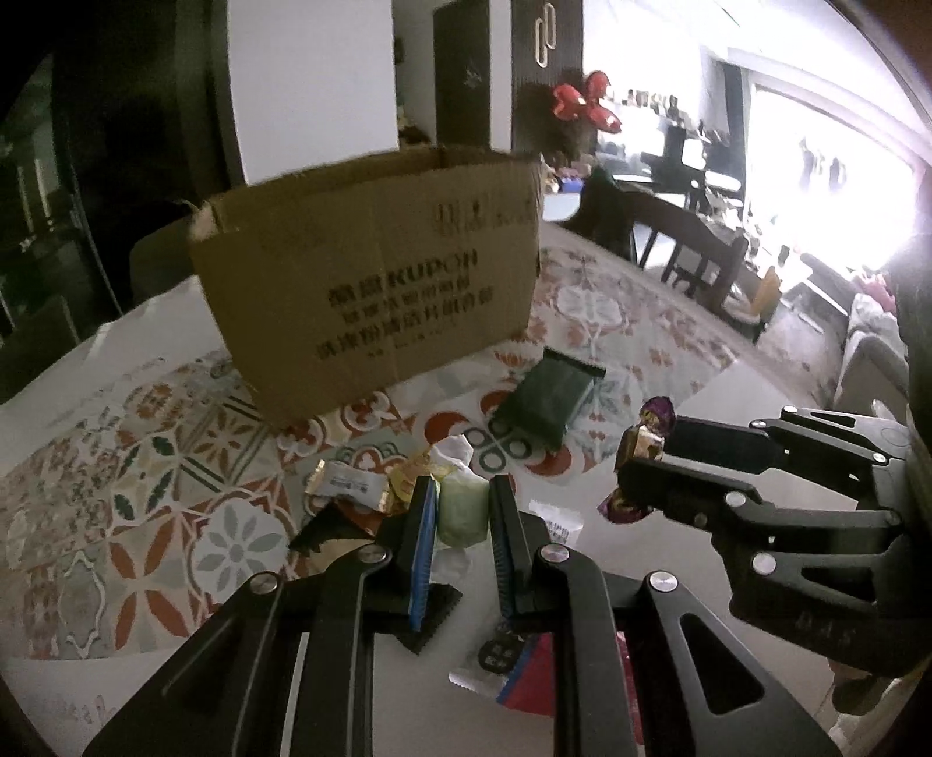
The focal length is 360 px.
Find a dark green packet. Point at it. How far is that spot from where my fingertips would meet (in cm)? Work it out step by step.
Where the fingertips would meet: at (461, 489), depth ~ 13.1 cm
Dark green packet: at (545, 403), depth ~ 23.8 cm
Forward = object depth - fingertip depth = 23.8 - 13.1 = 10.7 cm
Right of the fingertips ~ 5.7 cm
Down from the fingertips ~ -3.0 cm
Straight-line distance = sqrt(forward**2 + right**2 + down**2) = sqrt(10.7**2 + 5.7**2 + (-3.0)**2) = 12.5 cm
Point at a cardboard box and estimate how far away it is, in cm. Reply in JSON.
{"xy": [348, 279], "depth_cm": 18.9}
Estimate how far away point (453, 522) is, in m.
0.121
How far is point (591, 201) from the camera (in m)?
0.611
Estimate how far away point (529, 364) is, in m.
0.282
